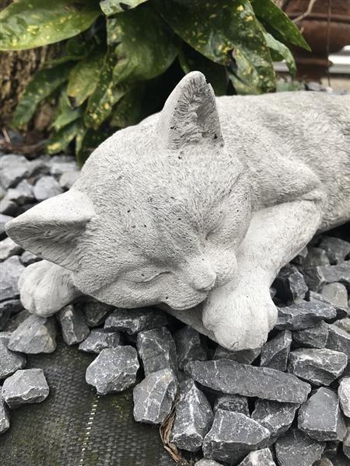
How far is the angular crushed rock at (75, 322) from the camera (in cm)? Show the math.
Endpoints: (66, 306), (79, 343)
True size ≈ 2.6 cm
Size in pixels = √((79 - 66)² + (343 - 306)²) = 39 px
Focal length ≈ 430 px
Depth = focal length × true size / size in pixels = 430 × 2.6 / 39 = 28.7 cm
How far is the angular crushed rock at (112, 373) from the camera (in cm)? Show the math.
Endpoints: (86, 370), (138, 370)
True size ≈ 3.0 cm
Size in pixels = 138 - 86 = 52 px
Depth = focal length × true size / size in pixels = 430 × 3.0 / 52 = 24.8 cm
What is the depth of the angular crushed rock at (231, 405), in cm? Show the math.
Endpoints: (213, 405), (248, 409)
True size ≈ 1.9 cm
Size in pixels = √((248 - 213)² + (409 - 405)²) = 35 px
Depth = focal length × true size / size in pixels = 430 × 1.9 / 35 = 23.3 cm
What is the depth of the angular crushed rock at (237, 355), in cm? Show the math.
Endpoints: (214, 353), (258, 356)
True size ≈ 2.6 cm
Size in pixels = √((258 - 214)² + (356 - 353)²) = 44 px
Depth = focal length × true size / size in pixels = 430 × 2.6 / 44 = 25.4 cm
